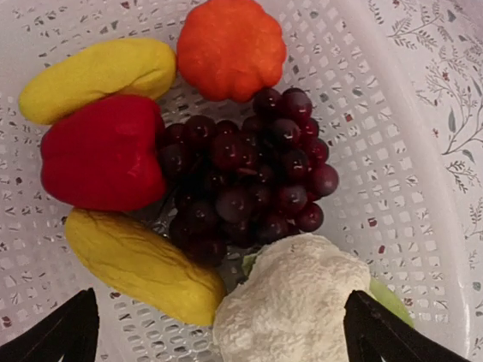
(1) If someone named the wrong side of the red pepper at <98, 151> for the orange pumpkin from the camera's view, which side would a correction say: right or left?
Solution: Right.
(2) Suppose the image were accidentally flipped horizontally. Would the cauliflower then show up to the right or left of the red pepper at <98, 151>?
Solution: Left.
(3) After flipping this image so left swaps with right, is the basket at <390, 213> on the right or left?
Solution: Left.
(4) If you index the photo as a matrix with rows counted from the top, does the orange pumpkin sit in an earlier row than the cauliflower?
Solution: Yes.
